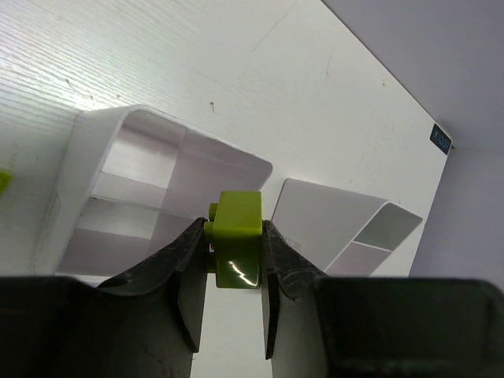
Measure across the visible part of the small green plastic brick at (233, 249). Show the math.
Physical size ≈ 4.4 cm
Edge pixels: (233, 191), (233, 287)
Apparent size = 287 - 191 = 96 px
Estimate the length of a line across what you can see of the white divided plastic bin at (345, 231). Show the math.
Physical size ≈ 14.9 cm
Edge pixels: (272, 218), (398, 246)
Apparent size = sqrt((398 - 272)^2 + (246 - 218)^2) = 129 px
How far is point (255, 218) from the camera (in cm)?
13.1
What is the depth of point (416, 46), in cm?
39.1
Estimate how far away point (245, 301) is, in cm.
39.3
